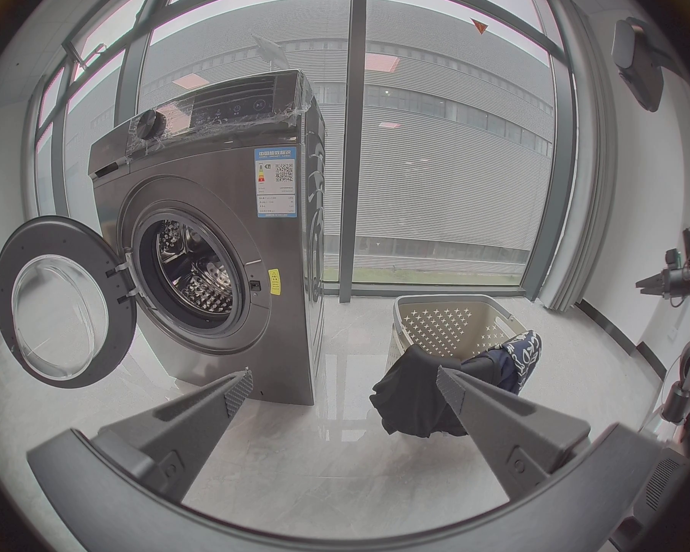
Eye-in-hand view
Where along the depth axis is the drum seen at (192, 274), counting from the camera? -> 63.4 cm.
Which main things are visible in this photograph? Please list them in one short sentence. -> A washing machine, a laundry basket, dark fabric items, large windows and two gripper jaws are visible.
Guess how far point (407, 268) is from the lens. -> 125.3 cm.
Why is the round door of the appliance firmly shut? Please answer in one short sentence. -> The round door is not shut; it is standing wide open.
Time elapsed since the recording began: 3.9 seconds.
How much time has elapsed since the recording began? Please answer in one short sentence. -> The elapsed time is 3.9 seconds.
Which would the camera see as farther away: point (244, 187) or point (203, 293)? -> Point (203, 293).
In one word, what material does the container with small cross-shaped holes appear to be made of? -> Plastic
Find the distance between point (425, 164) and the camera. -> 93.3 cm.
